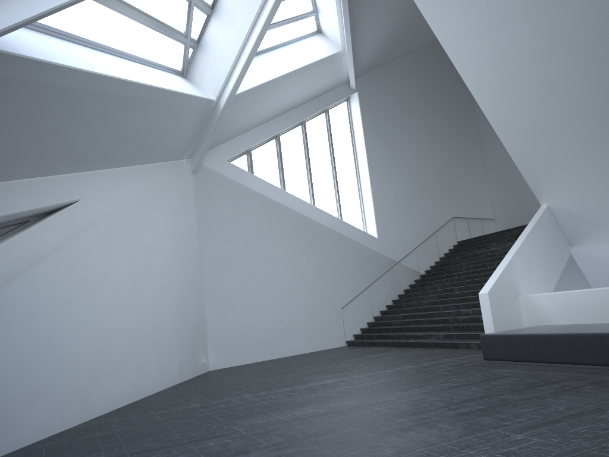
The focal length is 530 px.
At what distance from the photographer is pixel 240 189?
53.3 feet

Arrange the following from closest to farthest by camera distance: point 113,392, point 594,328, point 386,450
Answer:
point 386,450 < point 594,328 < point 113,392

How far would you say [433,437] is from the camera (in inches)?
197

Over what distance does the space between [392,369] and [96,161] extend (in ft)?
22.6

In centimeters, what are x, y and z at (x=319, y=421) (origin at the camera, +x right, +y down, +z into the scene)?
(17, 230, 629)

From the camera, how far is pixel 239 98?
48.6 ft

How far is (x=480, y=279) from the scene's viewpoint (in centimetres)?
1648

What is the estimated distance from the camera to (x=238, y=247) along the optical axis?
51.8 feet

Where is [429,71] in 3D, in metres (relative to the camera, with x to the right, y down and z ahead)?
(5.80, -7.26, 24.45)

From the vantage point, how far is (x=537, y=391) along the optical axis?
657 cm

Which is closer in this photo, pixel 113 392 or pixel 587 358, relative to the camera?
pixel 587 358

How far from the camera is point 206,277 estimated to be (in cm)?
1489

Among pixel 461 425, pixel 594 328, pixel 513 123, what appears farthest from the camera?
pixel 513 123

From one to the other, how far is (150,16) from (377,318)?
12.4 m

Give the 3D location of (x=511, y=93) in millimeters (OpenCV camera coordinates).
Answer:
(5136, -3353, 13070)

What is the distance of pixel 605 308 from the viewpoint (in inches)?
438

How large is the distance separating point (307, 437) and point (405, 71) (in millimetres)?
20350

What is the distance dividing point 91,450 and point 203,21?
10013mm

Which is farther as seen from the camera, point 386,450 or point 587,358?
point 587,358

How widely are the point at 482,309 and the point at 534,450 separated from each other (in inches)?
313

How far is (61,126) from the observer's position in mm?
7947

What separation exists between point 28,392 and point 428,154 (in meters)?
19.3
